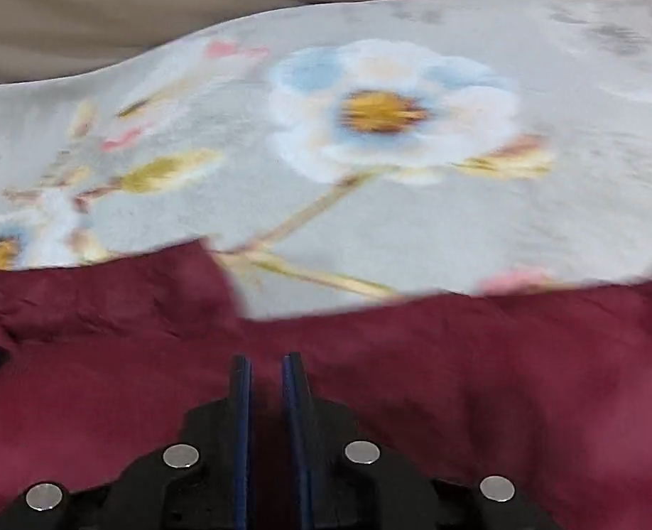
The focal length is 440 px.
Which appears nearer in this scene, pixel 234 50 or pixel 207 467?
pixel 207 467

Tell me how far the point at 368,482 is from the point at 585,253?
0.19m

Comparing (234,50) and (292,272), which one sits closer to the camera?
(292,272)

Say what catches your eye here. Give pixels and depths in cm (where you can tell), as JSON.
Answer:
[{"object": "blanket", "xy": [611, 209], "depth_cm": 21.5}, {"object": "jacket", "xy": [505, 387]}]

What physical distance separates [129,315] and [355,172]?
15.3 cm

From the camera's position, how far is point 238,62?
35.3 cm

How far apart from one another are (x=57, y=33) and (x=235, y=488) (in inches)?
20.37

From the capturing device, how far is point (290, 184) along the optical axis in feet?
0.87

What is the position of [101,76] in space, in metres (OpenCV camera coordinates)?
(-0.261, -0.229, 0.441)

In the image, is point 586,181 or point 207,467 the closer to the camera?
point 207,467

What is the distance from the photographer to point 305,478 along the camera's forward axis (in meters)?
0.07

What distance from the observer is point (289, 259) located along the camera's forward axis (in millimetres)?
238

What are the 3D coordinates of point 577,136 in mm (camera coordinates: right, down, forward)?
(171, -84, 250)

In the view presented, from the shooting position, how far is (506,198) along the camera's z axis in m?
0.24

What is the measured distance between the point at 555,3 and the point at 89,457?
515 mm

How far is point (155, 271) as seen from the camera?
0.21m

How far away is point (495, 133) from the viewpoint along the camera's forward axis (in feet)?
0.86

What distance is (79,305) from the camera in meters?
0.21
